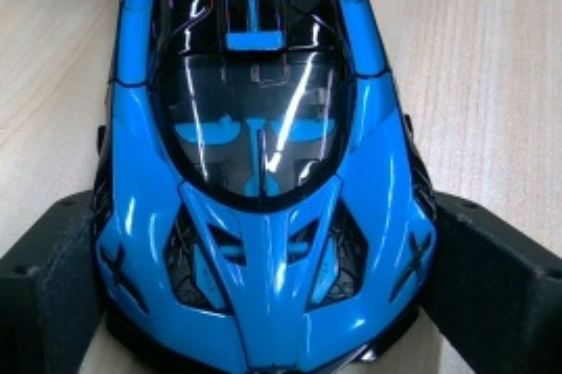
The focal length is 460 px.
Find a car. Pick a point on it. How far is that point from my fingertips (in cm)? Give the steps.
Where the fingertips would meet: pixel (260, 218), depth ≈ 11.4 cm
Car: pixel (266, 235), depth ≈ 7.6 cm
Ahead = object depth − fingertip depth = 7.6 − 11.4 = -3.8 cm
Right of the fingertips ≈ -0.2 cm
Down from the fingertips ≈ 0.0 cm
Straight-line distance = √(ahead² + right² + down²) = √((-3.8)² + (-0.2)² + 0.0²) = 3.8 cm
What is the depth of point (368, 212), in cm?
7.9
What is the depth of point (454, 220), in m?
0.079
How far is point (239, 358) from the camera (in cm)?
7.3
